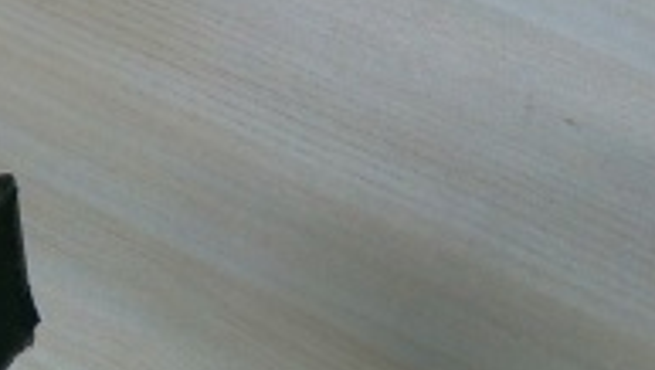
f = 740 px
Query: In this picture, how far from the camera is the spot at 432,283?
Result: 158mm.
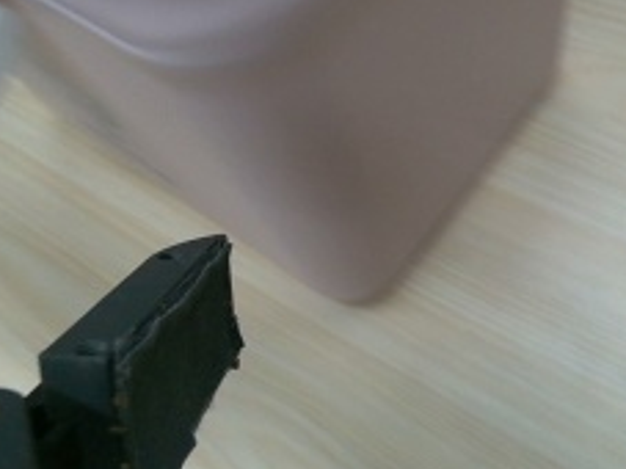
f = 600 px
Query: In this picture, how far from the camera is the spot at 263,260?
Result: 236mm.
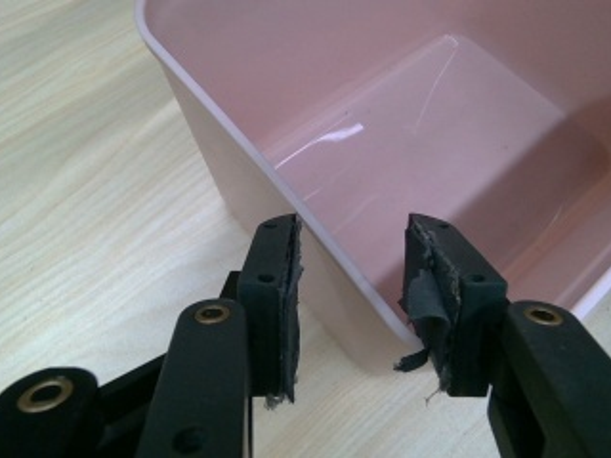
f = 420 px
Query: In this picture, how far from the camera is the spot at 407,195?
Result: 235mm.
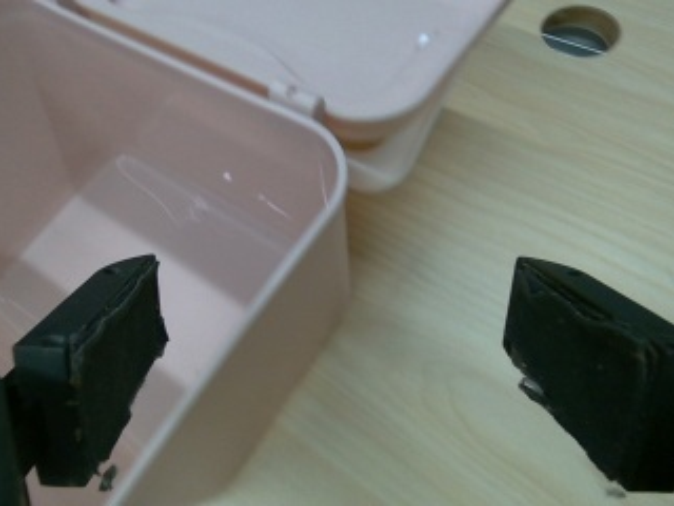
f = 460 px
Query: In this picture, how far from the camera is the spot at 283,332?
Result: 188mm.
